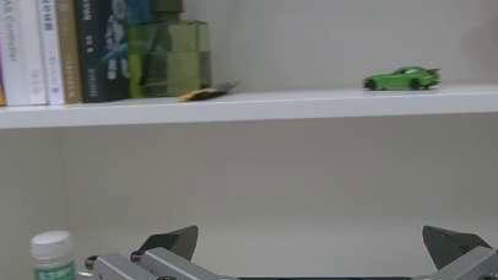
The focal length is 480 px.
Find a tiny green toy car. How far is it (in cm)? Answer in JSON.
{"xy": [409, 77], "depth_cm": 50.2}
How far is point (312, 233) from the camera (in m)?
0.709
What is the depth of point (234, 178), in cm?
70.7
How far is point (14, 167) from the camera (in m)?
0.607
